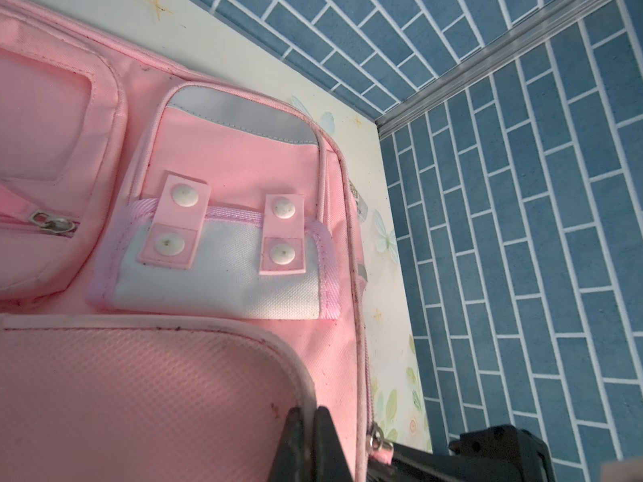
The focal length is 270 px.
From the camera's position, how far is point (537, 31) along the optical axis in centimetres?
51.2

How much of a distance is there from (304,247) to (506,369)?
0.541m

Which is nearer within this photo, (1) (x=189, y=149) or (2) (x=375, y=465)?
(2) (x=375, y=465)

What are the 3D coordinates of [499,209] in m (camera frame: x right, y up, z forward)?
(0.332, 0.052, 0.534)

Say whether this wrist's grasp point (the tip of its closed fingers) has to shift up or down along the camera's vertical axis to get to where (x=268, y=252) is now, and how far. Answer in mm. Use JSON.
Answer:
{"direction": "up", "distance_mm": 52}

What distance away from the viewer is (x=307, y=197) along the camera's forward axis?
0.183 meters

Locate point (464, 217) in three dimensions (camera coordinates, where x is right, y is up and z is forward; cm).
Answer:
(28.9, 4.1, 57.4)

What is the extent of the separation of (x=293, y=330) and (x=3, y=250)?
0.530 feet

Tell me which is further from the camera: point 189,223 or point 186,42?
point 186,42

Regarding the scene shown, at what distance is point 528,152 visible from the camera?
51.3cm

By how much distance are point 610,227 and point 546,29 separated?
32.3cm

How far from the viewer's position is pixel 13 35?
0.574 feet

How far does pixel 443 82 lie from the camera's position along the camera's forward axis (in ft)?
1.980

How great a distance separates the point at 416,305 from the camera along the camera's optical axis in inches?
24.67

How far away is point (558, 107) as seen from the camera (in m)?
0.493

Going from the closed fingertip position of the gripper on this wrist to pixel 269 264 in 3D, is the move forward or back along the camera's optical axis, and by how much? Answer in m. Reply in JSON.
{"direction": "forward", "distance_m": 0.061}

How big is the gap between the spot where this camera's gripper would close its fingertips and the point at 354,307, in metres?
0.067

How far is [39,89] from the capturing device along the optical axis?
178 mm

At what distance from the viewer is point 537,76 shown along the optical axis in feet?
1.694

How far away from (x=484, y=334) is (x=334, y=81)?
1.797ft

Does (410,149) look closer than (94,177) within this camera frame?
No

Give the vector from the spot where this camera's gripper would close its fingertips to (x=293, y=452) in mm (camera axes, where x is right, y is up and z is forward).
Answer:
(-1, 6, -22)

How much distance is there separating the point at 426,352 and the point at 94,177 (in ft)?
2.087

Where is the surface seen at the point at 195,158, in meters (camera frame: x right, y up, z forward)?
(-0.088, 0.052, 0.186)

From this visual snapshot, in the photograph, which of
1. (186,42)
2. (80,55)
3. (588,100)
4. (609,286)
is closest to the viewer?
(80,55)

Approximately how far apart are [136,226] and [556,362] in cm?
61.6

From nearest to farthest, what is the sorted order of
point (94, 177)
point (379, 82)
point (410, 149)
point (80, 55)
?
point (94, 177)
point (80, 55)
point (379, 82)
point (410, 149)
